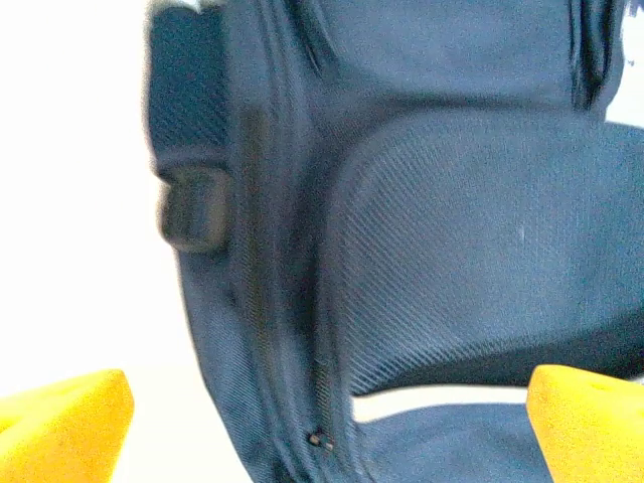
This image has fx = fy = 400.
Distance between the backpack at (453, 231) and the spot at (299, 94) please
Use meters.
0.086 m.
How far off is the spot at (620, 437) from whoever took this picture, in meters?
0.066 m.
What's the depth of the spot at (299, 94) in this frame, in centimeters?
16.0 cm.
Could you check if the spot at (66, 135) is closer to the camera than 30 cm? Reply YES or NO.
YES.
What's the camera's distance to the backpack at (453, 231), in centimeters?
16.9 cm.
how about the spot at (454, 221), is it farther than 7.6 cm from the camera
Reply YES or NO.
YES.
